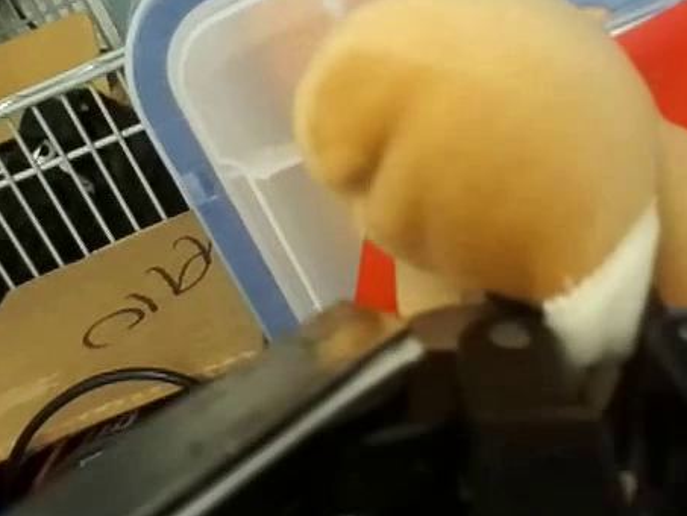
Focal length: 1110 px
The depth of point (464, 166) is 14.3 cm.
In the depth comparison of point (651, 208) and point (278, 181), the closer one is point (651, 208).
Point (460, 46) is at a depth of 14.6 cm.
Point (429, 50) and point (460, 46) sit about 0.4 cm from each other.
